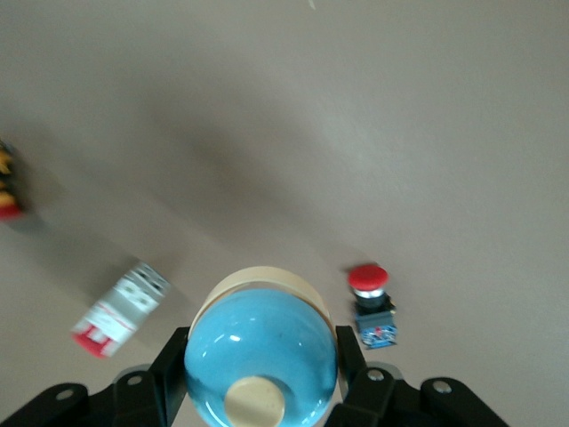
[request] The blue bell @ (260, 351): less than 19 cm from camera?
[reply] Yes
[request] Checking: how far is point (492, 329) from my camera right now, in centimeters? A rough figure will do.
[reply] Somewhere near 36 cm.
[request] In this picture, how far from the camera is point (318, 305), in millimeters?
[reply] The camera is 136 mm from point (318, 305).
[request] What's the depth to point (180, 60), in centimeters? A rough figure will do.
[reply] The camera is 30 cm from point (180, 60).
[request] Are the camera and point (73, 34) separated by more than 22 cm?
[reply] Yes
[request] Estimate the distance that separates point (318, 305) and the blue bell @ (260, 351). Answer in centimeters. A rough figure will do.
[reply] I'd say 3 cm.
